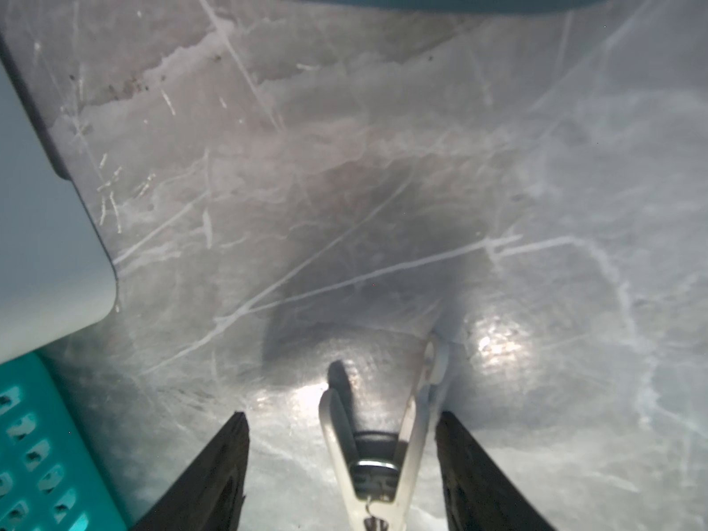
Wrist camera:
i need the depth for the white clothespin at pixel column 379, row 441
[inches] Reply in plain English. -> About 4.2 in from the camera.
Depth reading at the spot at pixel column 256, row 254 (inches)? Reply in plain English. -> About 3.8 in.
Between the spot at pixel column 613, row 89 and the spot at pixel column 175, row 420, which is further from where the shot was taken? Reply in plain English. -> I think the spot at pixel column 175, row 420.
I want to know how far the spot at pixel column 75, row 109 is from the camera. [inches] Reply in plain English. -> 3.6 in or so.
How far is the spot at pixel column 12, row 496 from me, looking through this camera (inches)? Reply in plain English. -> Its depth is about 3.6 in.
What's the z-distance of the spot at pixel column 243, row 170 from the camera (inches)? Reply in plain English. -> 3.5 in from the camera.
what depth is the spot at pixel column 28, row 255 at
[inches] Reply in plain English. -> About 3.2 in.
